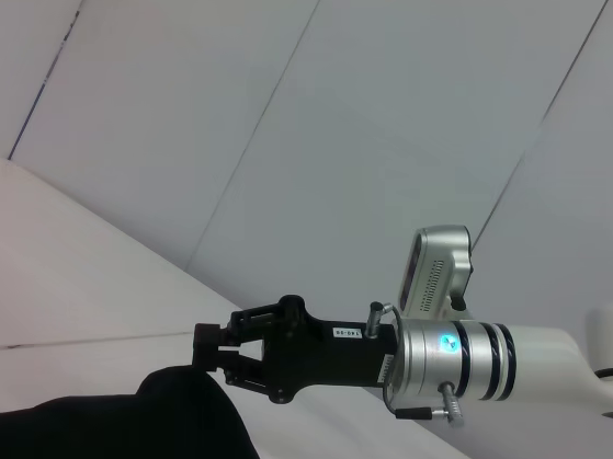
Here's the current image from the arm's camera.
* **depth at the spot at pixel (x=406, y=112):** 0.936 m.
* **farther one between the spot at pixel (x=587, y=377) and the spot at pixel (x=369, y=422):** The spot at pixel (x=369, y=422).
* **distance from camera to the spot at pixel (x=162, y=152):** 1.055 m.
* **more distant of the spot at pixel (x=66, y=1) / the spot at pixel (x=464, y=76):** The spot at pixel (x=66, y=1).
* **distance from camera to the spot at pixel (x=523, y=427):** 0.853 m.
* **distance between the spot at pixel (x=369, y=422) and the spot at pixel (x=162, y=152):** 0.533 m.
